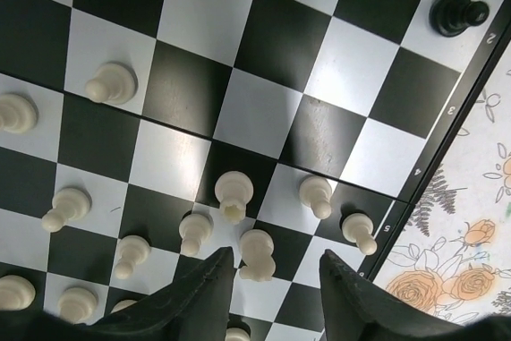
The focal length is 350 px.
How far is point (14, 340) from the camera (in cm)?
3.3
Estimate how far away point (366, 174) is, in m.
0.170
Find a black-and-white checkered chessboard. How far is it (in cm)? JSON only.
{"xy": [263, 86], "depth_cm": 14.8}
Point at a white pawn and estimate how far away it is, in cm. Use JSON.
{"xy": [72, 205], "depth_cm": 15.7}
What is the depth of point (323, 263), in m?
0.141
